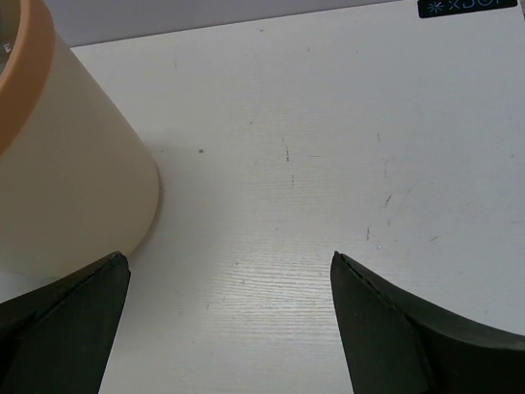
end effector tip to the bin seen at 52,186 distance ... 21.1 cm.
